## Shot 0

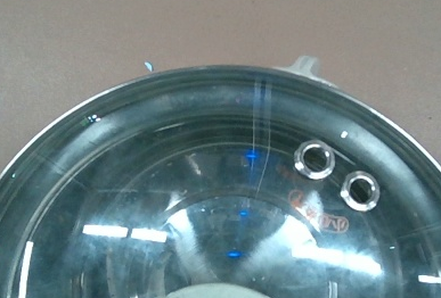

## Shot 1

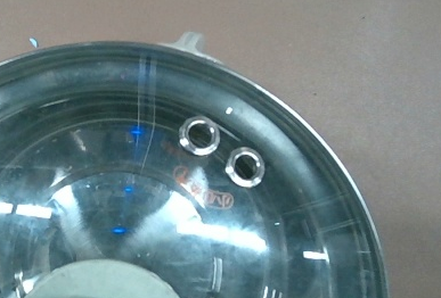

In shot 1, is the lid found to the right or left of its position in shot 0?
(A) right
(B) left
(B)
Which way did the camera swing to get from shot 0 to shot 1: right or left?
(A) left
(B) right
(B)
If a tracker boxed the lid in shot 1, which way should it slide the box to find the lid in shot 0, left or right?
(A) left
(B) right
(B)
